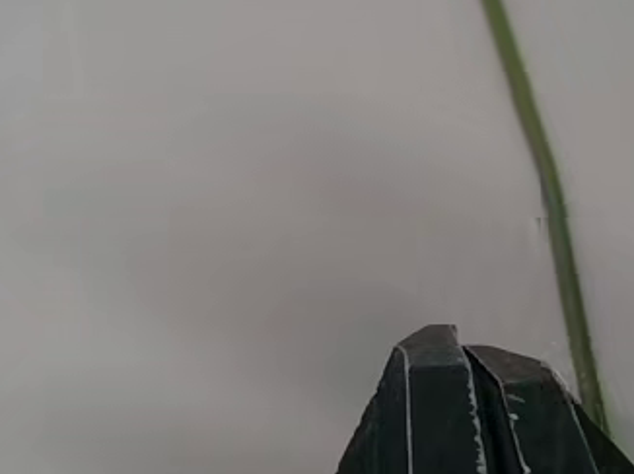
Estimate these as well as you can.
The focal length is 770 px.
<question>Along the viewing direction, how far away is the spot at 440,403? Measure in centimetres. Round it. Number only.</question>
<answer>7</answer>
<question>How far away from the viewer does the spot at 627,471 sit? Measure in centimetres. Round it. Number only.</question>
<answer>6</answer>
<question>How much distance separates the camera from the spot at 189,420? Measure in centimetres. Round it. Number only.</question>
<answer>13</answer>
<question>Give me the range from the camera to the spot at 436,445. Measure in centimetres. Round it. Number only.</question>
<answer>7</answer>
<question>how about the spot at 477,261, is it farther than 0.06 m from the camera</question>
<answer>Yes.</answer>
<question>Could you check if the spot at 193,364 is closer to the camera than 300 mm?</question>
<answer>Yes.</answer>
